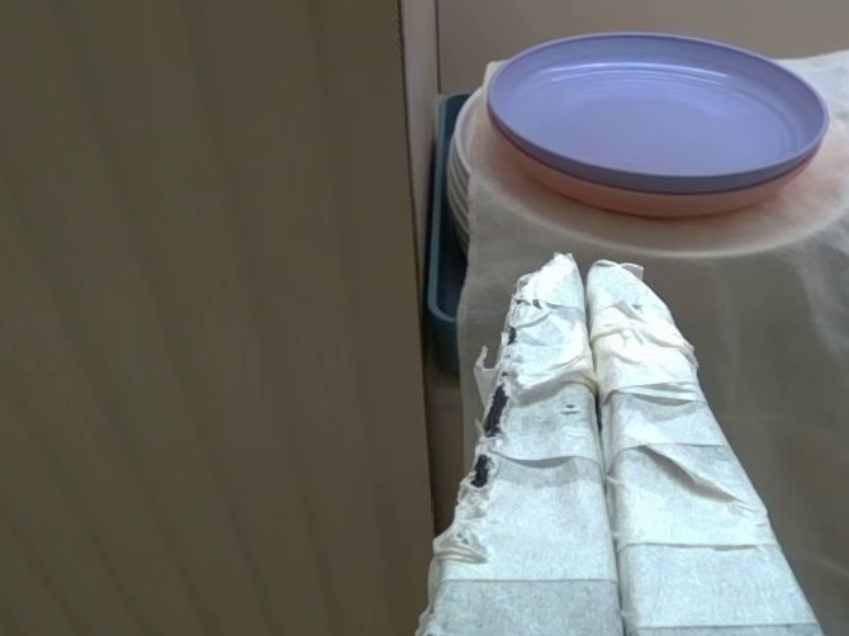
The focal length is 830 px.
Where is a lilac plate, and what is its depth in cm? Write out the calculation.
Position in the image: (650, 112)
Endpoints: (488, 102), (827, 124)
Size in the image = √((827 − 488)² + (124 − 102)²) = 340 px
True size ≈ 19.9 cm
Distance from the camera = focal length × true size ÷ size in the image = 830 × 19.9 ÷ 340 = 48.6 cm
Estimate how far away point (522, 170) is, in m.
0.469
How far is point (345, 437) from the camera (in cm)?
44.7
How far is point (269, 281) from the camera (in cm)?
37.4
